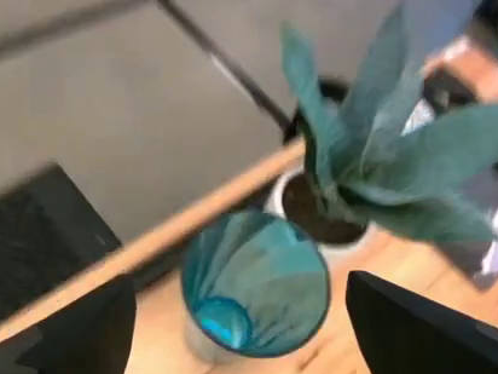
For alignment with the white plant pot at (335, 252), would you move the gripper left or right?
right

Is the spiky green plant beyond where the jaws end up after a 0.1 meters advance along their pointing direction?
Yes.

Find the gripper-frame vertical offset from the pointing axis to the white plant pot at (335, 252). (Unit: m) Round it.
0.09 down

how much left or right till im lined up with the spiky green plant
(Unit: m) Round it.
0.13 to the right

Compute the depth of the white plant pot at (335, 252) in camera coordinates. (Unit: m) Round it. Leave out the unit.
0.35

